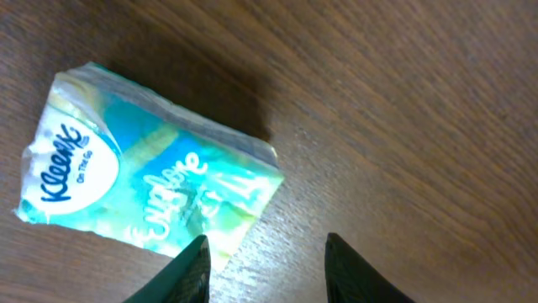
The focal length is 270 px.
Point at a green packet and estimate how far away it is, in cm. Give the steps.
Position in the image: (145, 176)
Opposite edges: (36, 132), (252, 224)
Size in pixels = sqrt((252 - 36)^2 + (224 - 132)^2) = 235 px
Physical size ≈ 7.3 cm
Depth = focal length * physical size / size in pixels = 270 * 7.3 / 235 = 8.4 cm
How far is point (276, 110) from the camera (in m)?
0.114
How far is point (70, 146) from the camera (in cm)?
7.8
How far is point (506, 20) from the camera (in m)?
0.115
